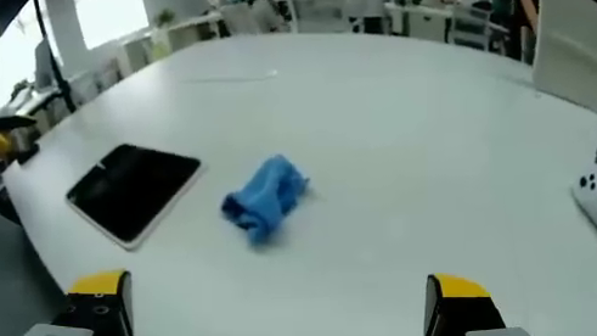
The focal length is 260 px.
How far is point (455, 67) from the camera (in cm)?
56.4
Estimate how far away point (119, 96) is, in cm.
76.2
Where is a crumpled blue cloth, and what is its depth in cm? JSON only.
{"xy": [265, 195], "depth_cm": 25.1}
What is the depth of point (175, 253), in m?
0.242
